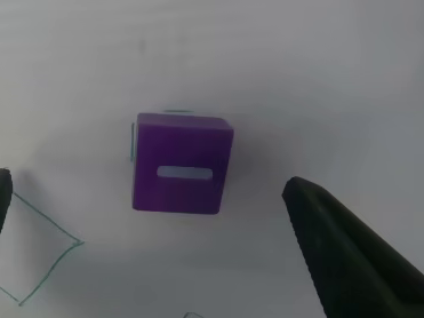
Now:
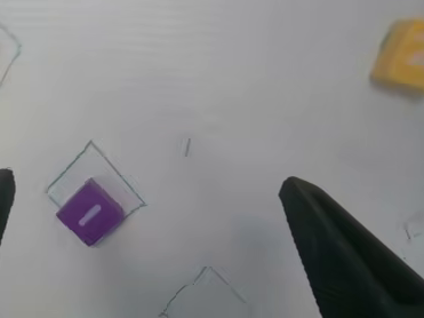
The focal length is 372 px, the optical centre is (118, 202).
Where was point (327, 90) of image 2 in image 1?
[379, 13]
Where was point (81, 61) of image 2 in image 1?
out of view
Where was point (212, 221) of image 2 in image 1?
[190, 252]
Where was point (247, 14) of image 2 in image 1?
out of view
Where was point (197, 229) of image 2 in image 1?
[168, 266]
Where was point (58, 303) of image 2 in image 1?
out of view
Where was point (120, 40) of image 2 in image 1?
out of view
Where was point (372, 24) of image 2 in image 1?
out of view
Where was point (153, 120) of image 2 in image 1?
[68, 109]
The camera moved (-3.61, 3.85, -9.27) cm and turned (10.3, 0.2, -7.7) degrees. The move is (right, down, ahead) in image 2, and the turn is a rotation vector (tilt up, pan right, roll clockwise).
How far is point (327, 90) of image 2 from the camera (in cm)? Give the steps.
Same point in image 1: (379, 13)
Lens distortion: small
With the camera's turn undone = (379, 13) rotated by (-10.3, -0.2, 7.7) degrees = (378, 124)
Parallax in x = 378 - 327 = 51 px
Pixels from centre = 378 - 118 = 260 px
Depth = (focal length · move right - pixels from centre · move ahead) / parallax = (372 · (-3.61) - 260 · (-9.27)) / 51 = (-1342.92 - (-2410.2)) / 51 = 1067.28 / 51 = 20.9 cm
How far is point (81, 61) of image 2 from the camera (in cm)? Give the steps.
Same point in image 1: out of view, so can't triangulate
Depth ≈ 21.6 cm
